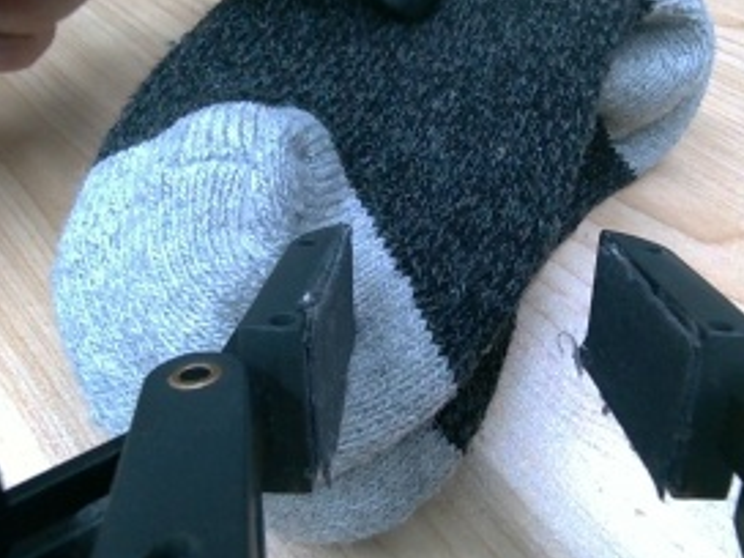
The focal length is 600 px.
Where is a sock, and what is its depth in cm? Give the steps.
Location: (444, 132)
Edge pixels: (180, 43), (528, 280)
Apparent size = sqrt((528 - 180)^2 + (280 - 43)^2) = 421 px
Physical size: about 10.4 cm
Distance from the camera = focal length * physical size / apparent size = 600 * 10.4 / 421 = 14.8 cm
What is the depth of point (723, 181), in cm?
18.7
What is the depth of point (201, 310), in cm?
9.3
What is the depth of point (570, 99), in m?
0.14
